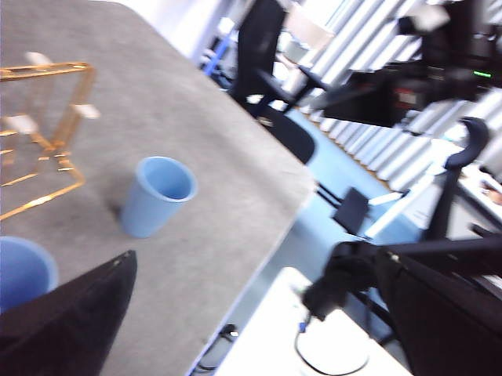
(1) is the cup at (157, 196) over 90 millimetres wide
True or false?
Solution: false
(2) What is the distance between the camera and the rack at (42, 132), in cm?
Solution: About 56.2 centimetres from the camera.
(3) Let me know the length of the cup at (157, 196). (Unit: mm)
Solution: Around 130 millimetres, longest side.
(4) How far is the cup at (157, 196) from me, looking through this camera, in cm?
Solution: 47.1 centimetres from the camera.
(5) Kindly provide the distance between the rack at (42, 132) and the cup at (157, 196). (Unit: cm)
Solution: ~24.4 centimetres
